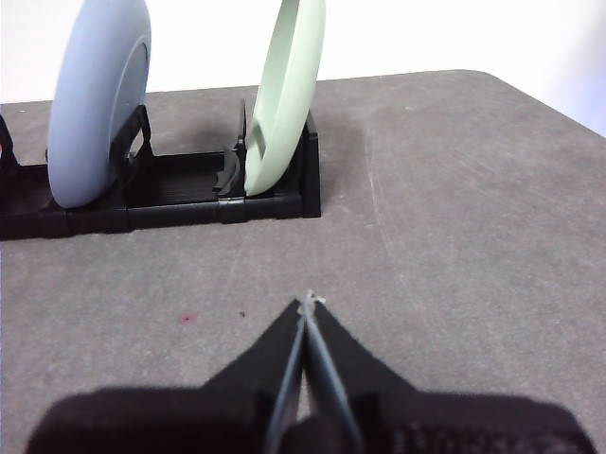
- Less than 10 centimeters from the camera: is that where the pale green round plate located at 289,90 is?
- No.
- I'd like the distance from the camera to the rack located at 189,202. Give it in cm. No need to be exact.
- Around 37 centimeters.
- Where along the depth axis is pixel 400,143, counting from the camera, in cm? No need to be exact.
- Around 51 centimeters.
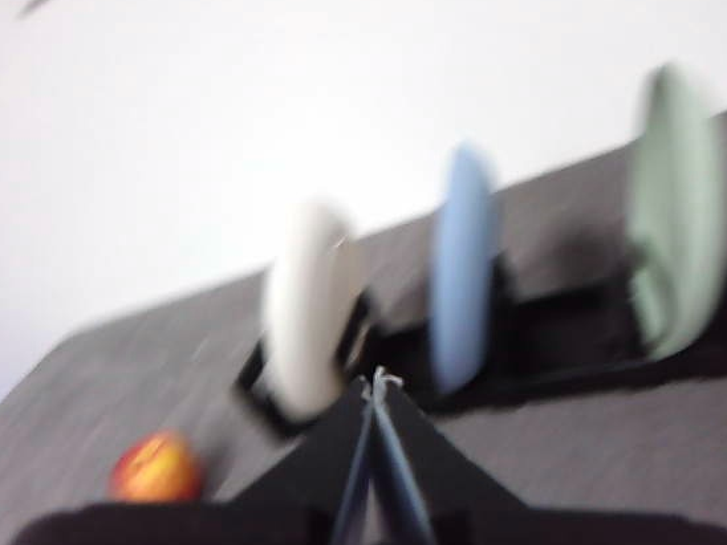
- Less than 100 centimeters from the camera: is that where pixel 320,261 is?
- Yes.
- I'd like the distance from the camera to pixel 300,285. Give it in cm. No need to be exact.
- Around 44 centimeters.
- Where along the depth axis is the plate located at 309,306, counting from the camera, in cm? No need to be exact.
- Around 45 centimeters.
